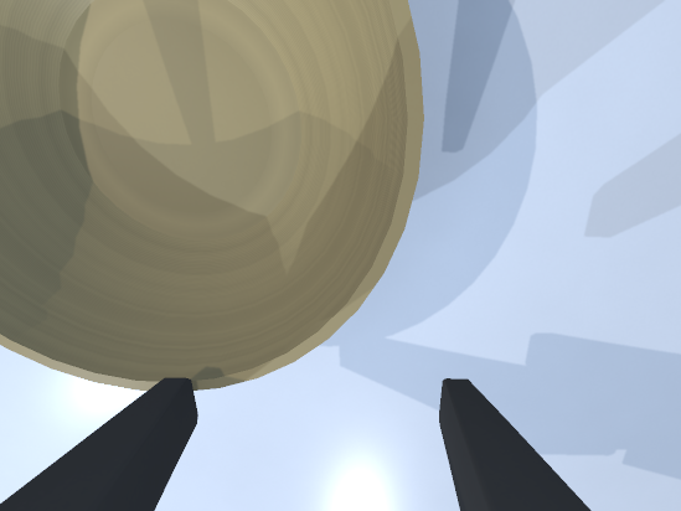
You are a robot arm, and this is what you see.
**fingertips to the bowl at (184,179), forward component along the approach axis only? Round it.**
4 centimetres

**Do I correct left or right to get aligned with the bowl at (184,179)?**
Left

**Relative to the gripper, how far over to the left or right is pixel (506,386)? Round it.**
6 centimetres to the right

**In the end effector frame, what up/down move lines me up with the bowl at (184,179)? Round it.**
5 centimetres up

